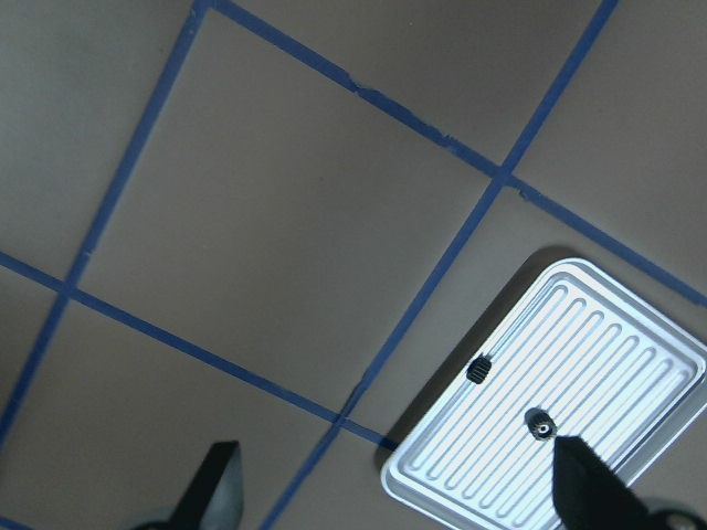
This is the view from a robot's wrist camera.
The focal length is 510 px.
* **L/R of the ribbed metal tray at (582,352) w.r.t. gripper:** right
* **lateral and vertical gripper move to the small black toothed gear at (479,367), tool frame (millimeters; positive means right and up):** +86, -46
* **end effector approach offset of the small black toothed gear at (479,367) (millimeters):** 245
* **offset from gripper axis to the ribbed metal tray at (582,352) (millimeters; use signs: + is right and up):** +172, -37
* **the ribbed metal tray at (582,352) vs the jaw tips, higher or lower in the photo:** higher
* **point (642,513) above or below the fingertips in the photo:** below
